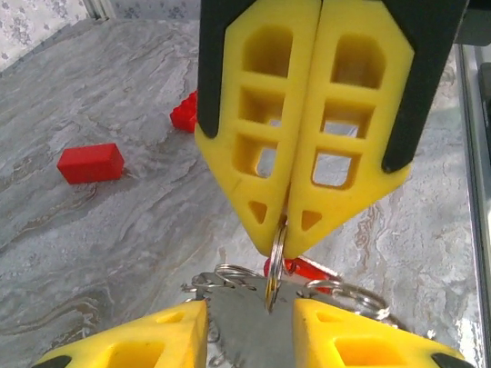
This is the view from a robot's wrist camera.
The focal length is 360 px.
### Estimate depth: the red block at (95, 163).
37.6 cm, roughly.

### For a two-finger grasp, how wide is the red block at (95, 163)?
Best guess: 3.8 cm.

### The red block at (95, 163): how long?
It's 6.7 cm long.

